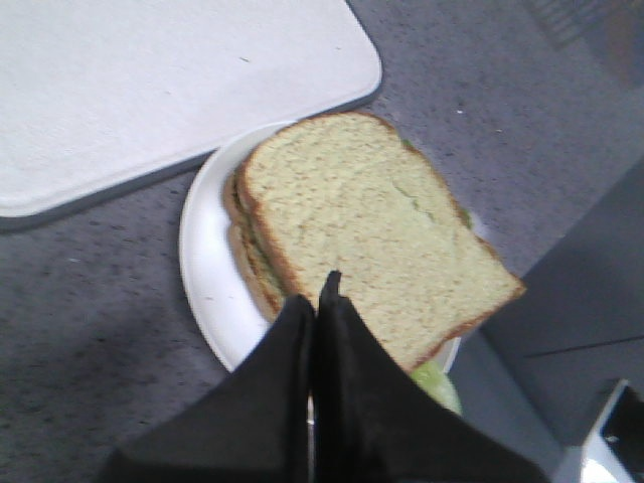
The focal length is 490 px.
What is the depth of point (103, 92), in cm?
28.2
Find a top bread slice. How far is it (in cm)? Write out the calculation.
Position in the image: (332, 195)
Edge pixels: (270, 138), (434, 352)
Size in pixels = √((434 − 270)² + (352 − 138)²) = 270 px
Real size ≈ 14.1 cm
Distance from the camera = focal length × real size / size in pixels = 490 × 14.1 / 270 = 25.6 cm
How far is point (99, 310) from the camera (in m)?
0.243
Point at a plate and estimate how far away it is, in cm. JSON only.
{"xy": [228, 319], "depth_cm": 26.6}
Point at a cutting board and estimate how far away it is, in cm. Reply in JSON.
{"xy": [119, 90], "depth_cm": 28.7}
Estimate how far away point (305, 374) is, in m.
0.093
